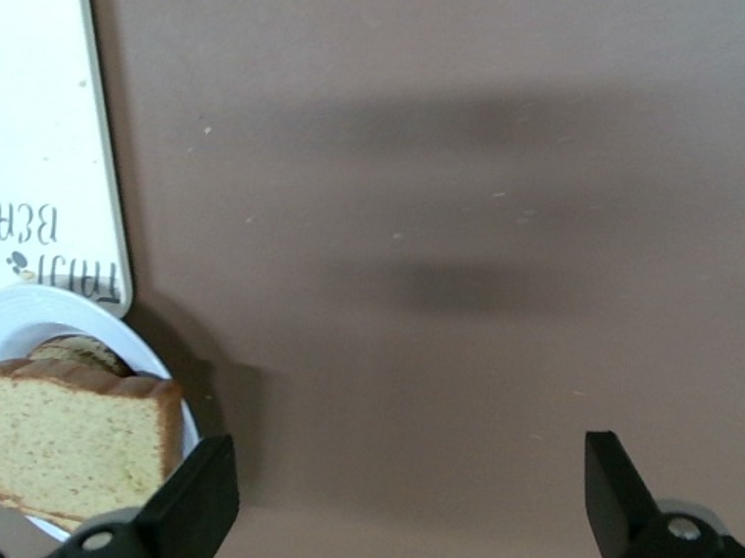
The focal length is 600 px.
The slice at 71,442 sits 0.32 m from the gripper's fingertips.
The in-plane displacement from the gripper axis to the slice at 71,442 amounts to 0.23 m left and 0.10 m down.
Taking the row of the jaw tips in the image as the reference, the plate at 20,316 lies above it.
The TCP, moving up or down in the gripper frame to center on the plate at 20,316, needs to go 0.03 m down.
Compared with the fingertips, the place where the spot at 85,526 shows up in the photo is lower.
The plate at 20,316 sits 0.38 m from the gripper's fingertips.
